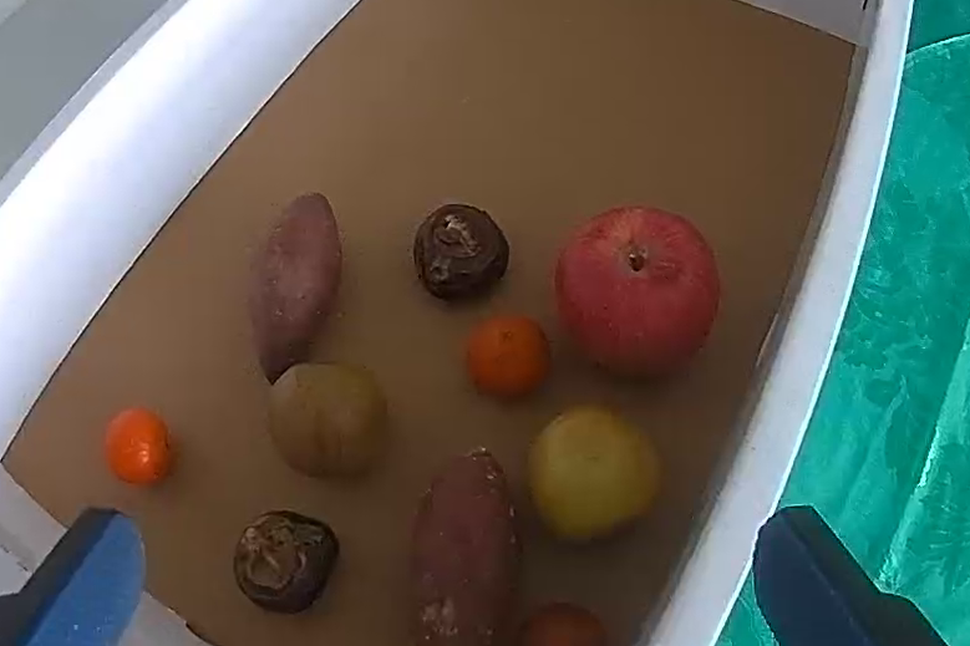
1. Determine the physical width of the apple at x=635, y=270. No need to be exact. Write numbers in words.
sixty-four millimetres
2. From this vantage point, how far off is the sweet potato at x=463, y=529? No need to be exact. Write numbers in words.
two hundred fifty-nine millimetres
